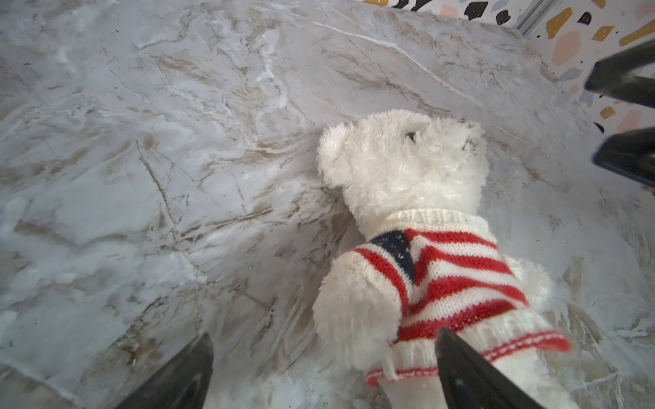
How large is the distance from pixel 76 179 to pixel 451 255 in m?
0.289

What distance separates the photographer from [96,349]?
0.152 m

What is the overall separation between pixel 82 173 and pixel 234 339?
18.1cm

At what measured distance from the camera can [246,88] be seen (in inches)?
10.72

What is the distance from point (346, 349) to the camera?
117mm

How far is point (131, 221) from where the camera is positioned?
0.187m

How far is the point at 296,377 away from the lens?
0.568 feet

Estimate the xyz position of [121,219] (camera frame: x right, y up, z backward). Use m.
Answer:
(-0.163, -0.003, -0.186)

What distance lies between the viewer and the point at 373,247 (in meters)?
0.140

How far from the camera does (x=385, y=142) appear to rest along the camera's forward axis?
178 millimetres

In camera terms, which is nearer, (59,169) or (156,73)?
(59,169)

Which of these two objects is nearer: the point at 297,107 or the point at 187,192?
the point at 187,192

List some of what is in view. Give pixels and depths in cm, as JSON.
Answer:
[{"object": "red-and-white striped knitted sweater", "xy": [461, 279], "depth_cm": 12.6}]

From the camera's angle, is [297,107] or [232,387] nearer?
[232,387]

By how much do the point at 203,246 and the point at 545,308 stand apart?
0.360 metres

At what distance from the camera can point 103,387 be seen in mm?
146

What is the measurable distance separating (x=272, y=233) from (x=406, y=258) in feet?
0.401

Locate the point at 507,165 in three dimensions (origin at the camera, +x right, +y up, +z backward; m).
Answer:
(0.272, 0.069, -0.339)
